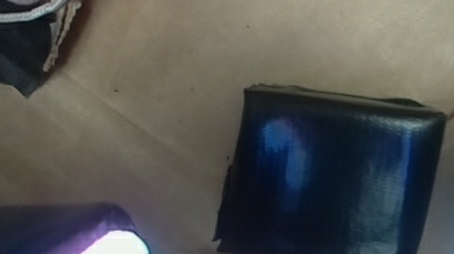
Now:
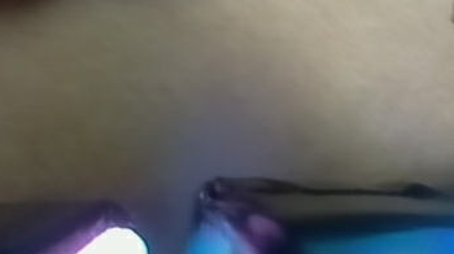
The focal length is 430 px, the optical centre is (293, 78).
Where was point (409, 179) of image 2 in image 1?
[408, 91]
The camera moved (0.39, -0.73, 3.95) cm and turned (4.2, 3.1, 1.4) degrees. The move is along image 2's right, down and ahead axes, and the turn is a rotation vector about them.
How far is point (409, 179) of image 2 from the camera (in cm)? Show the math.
In image 1: (408, 91)
Lens distortion: small
Without the rotation = (408, 91) rotated by (-4.2, -3.1, -1.4) degrees = (385, 120)
Shift in y = 120 - 179 = -59 px
Pixels from centre = 120 - 78 = 42 px
Depth = (focal length · move down - pixels from centre · move ahead) / shift = (430 · (-0.73) - 42 · 3.95) / (-59) = (-313.9 - 165.9) / (-59) = -479.8 / (-59) = 8.1 cm
